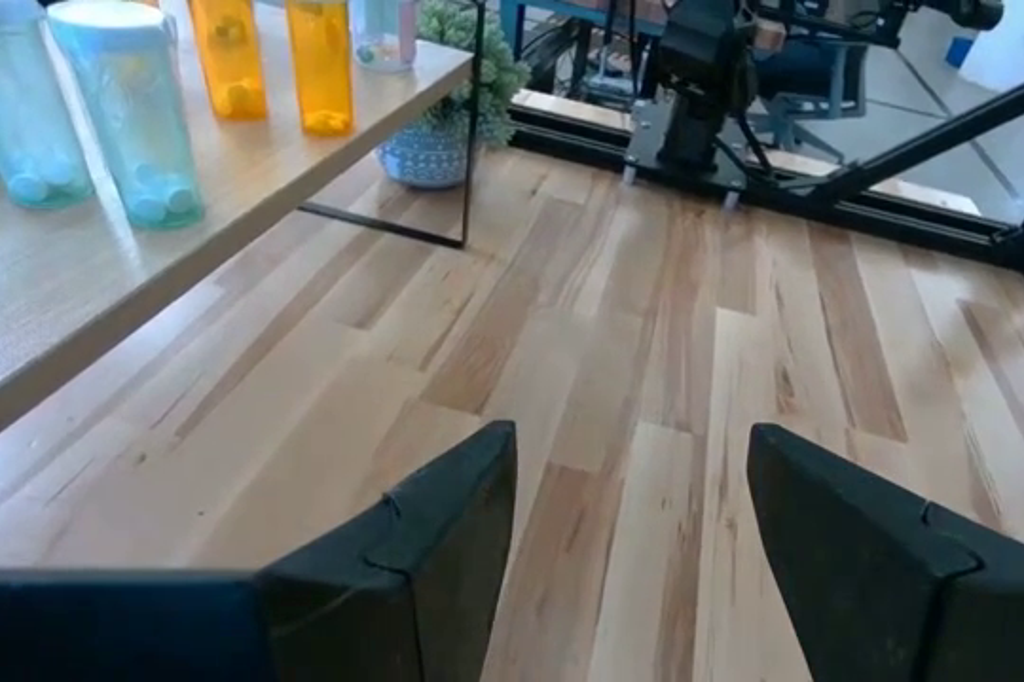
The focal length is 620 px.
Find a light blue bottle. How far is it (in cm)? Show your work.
Location: (114, 36)
Opposite edges: (93, 126), (179, 91)
Size in the image = √((179 − 93)² + (126 − 91)²) = 93 px
True size ≈ 2.6 cm
Distance = focal length × true size ÷ size in the image = 620 × 2.6 ÷ 93 = 17.3 cm
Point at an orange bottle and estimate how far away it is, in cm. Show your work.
Location: (321, 44)
Opposite edges: (295, 69), (350, 64)
Size in the image = √((350 − 295)² + (69 − 64)²) = 55 px
True size ≈ 2.2 cm
Distance = focal length × true size ÷ size in the image = 620 × 2.2 ÷ 55 = 24.8 cm
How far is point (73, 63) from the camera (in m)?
0.173
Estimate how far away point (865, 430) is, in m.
0.401
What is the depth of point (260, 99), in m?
0.270
